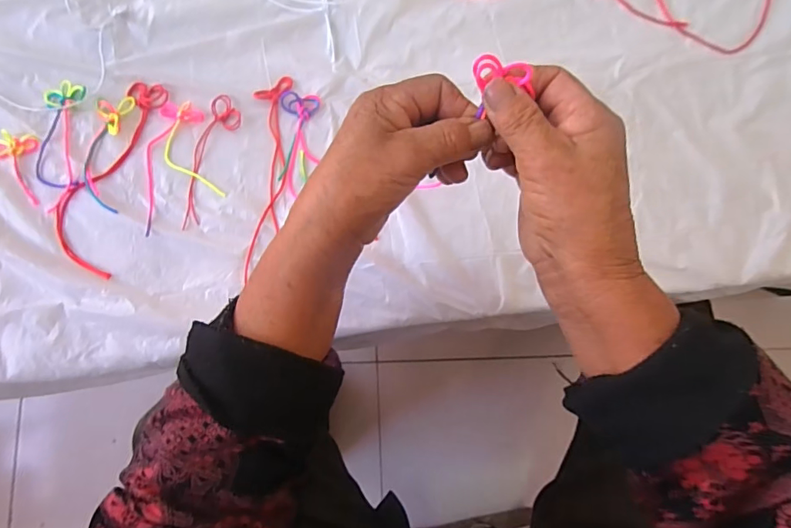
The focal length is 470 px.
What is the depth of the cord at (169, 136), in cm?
43.0
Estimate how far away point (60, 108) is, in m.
0.426
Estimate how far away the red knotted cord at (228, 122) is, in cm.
43.1
